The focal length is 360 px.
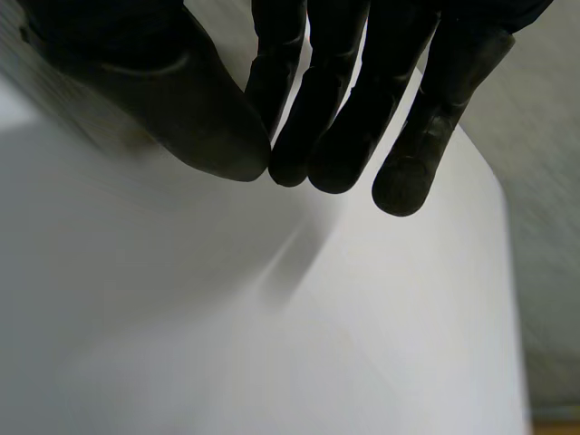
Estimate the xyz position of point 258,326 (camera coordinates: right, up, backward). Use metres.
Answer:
(-0.011, -0.044, -0.139)

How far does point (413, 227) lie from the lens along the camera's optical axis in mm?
264

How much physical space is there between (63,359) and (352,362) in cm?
12.3

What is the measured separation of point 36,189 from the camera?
101 millimetres

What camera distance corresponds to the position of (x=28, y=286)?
93 millimetres

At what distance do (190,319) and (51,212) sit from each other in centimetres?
5.4

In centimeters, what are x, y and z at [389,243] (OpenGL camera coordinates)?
(6.5, -1.8, -22.8)

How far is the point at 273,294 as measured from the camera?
148 millimetres

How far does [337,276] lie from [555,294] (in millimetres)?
694

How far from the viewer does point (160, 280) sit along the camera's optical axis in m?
0.117

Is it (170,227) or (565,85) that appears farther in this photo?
(565,85)

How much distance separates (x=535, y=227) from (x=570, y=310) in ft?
0.628

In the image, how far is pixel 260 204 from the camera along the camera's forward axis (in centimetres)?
16.0

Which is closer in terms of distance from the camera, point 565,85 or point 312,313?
point 312,313

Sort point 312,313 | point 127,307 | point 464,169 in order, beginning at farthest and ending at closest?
point 464,169
point 312,313
point 127,307

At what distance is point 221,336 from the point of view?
0.418ft

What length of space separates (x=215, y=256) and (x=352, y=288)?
0.268 feet

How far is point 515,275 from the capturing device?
682 millimetres

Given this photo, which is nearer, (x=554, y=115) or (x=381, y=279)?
(x=381, y=279)

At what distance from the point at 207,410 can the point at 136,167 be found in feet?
0.284

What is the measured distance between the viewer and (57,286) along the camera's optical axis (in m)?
0.097

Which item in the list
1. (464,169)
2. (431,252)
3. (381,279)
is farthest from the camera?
(464,169)

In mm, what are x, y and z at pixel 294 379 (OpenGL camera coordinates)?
(3, -67, -144)
